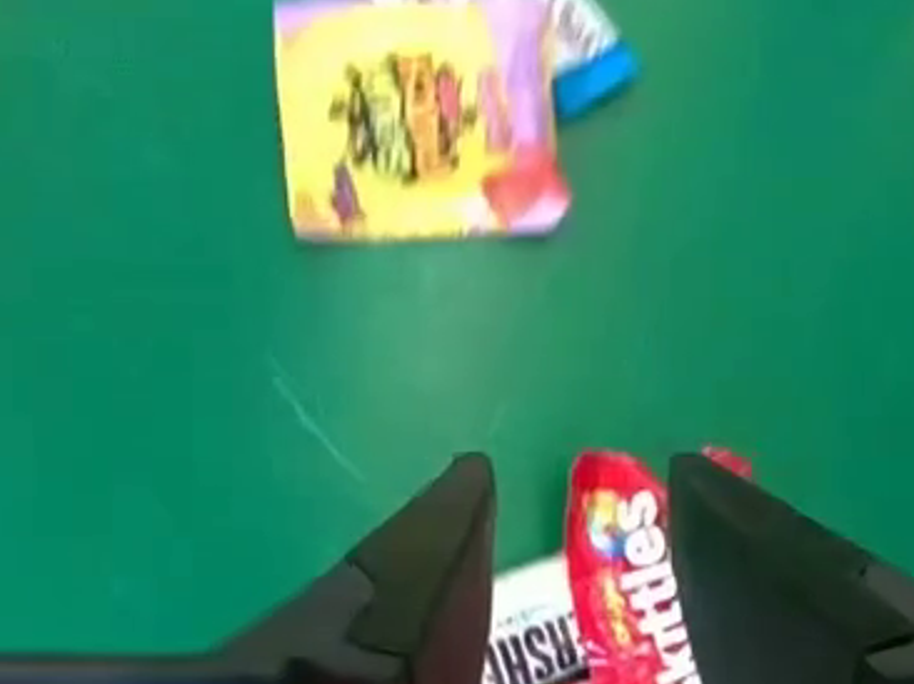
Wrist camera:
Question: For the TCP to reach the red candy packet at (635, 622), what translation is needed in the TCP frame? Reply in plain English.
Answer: The move is 2.0 centimetres to the right, 8.2 centimetres down and 7.7 centimetres forward.

